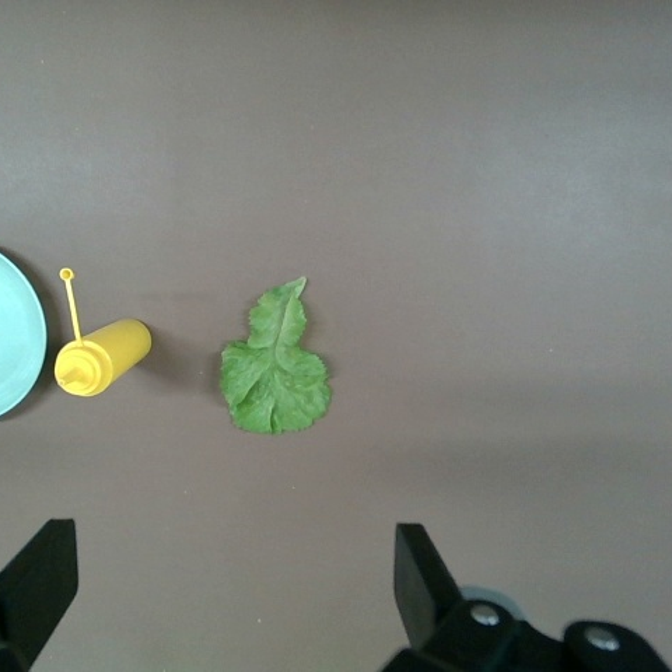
Scanning the camera image from right to left, does the yellow squeeze bottle at (97, 357) show up later than the gripper?
Answer:
Yes
After a vertical flip of this frame, where would the yellow squeeze bottle at (97, 357) appear: right or left?
Answer:
Left
